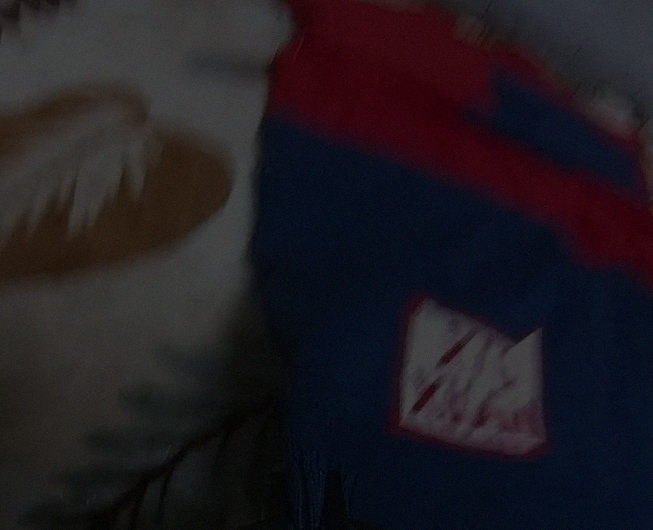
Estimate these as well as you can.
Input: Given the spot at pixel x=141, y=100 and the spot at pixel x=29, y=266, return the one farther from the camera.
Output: The spot at pixel x=141, y=100, I'd say.
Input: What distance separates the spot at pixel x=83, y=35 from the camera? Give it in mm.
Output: Around 226 millimeters.
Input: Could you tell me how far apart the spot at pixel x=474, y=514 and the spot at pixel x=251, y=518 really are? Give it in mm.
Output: Roughly 74 millimeters.
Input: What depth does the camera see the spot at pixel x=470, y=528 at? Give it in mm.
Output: Somewhere near 133 millimeters.
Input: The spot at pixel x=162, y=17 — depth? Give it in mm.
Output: Estimated at 264 millimeters.
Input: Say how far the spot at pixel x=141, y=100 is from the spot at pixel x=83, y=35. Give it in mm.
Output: 79 millimeters or so.
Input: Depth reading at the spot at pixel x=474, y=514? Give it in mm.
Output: Roughly 137 millimeters.
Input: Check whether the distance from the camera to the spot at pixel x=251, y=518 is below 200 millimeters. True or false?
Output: true
